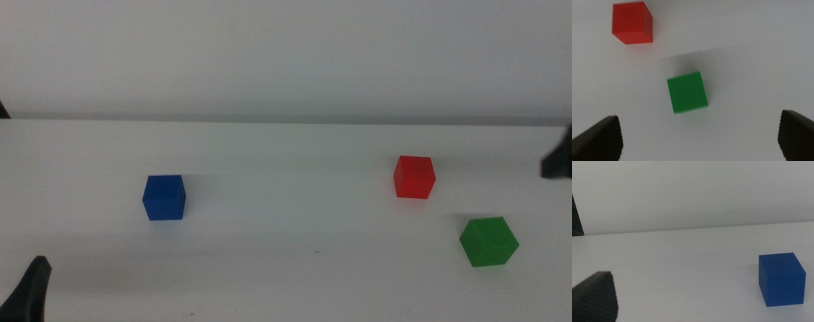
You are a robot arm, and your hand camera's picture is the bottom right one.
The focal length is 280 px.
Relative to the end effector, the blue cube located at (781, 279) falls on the right.
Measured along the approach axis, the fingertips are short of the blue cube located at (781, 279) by 20 centimeters.
